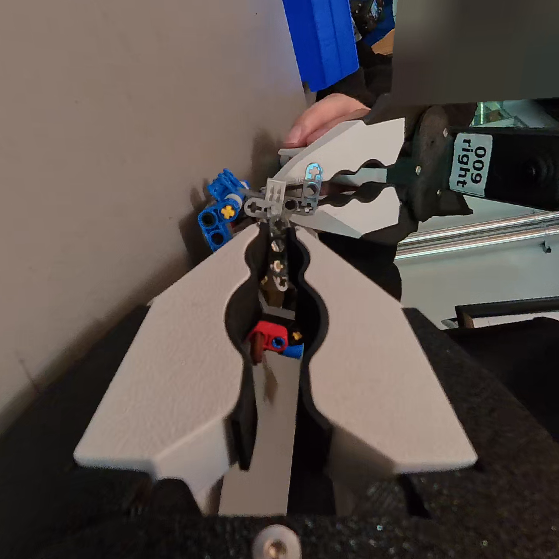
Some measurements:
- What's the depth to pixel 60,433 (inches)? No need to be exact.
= 3
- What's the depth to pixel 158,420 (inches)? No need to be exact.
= 3
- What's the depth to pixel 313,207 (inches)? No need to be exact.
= 7
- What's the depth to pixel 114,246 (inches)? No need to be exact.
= 5
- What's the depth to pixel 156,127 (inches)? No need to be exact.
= 6
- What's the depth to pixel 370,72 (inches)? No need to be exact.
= 39
